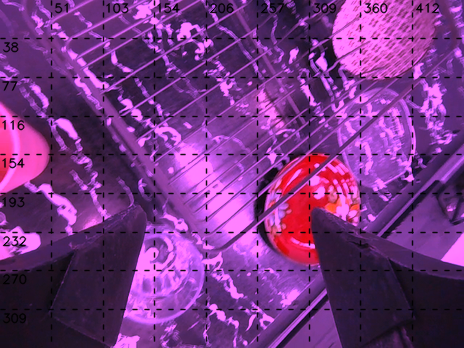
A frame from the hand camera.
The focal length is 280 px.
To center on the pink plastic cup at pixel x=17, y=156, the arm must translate left.
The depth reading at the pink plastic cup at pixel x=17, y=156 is 18.7 cm.
